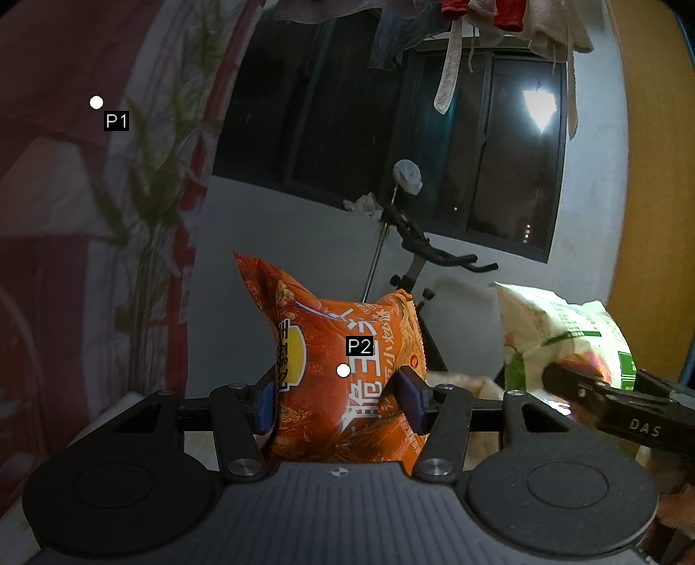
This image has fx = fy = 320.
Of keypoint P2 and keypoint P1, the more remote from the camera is keypoint P1.
